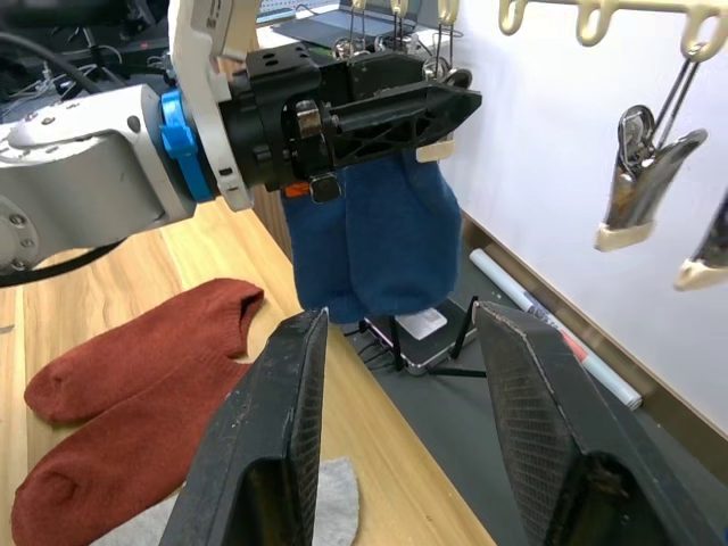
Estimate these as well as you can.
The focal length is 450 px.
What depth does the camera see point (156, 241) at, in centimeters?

roughly 46.0 cm

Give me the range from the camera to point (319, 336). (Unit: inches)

roughly 3.4 in

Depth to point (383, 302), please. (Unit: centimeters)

roughly 30.1 cm

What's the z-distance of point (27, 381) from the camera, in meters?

roughly 0.336 m

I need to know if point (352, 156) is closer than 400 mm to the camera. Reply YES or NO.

YES

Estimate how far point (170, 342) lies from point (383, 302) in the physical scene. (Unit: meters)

roughly 0.179 m

